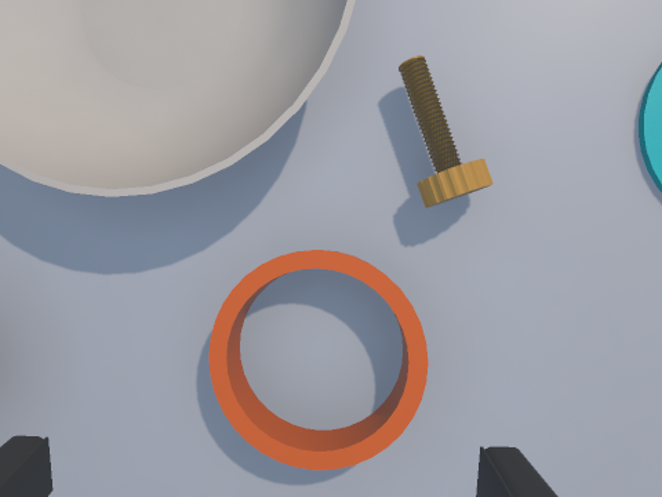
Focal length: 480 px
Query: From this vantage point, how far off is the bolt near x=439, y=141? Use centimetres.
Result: roughly 20.5 cm
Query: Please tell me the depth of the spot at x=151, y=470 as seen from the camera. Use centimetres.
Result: roughly 22.9 cm
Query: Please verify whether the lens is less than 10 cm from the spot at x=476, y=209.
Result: no
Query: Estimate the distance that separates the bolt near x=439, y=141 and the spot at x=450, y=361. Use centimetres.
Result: roughly 9.7 cm
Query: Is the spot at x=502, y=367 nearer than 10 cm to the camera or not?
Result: no
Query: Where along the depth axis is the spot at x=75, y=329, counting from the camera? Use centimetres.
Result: roughly 23.1 cm
